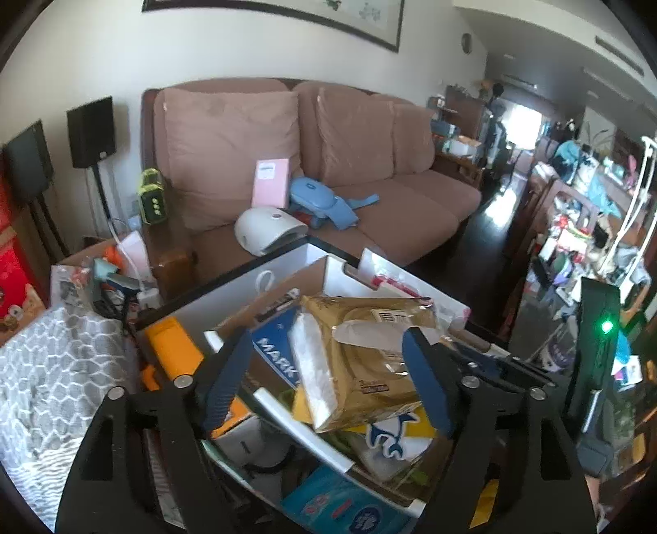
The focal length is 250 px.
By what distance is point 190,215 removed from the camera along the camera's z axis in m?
0.70

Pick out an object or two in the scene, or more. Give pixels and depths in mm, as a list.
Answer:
- pink booklet (271, 183): 784 mm

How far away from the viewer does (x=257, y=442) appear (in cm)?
17.9

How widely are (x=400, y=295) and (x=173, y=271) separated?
376mm

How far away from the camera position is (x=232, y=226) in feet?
2.56

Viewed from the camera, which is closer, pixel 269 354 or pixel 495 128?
pixel 269 354

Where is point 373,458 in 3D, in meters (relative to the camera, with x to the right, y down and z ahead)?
(0.035, 0.148, 0.147)

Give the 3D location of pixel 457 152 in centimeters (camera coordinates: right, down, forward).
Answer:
(118.2, -99.9, 192.2)

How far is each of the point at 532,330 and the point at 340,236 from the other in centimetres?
72.8

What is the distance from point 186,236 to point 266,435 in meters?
0.40

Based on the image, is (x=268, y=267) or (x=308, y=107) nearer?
(x=268, y=267)

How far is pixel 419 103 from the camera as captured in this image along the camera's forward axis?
6.141 ft

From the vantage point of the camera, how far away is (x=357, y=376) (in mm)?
143

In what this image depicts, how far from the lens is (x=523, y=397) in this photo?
6.0 centimetres

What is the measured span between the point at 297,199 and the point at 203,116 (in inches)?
17.47

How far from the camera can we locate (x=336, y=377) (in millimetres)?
142

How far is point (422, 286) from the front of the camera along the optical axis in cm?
29.8

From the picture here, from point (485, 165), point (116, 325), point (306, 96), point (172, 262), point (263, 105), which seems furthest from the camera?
point (485, 165)
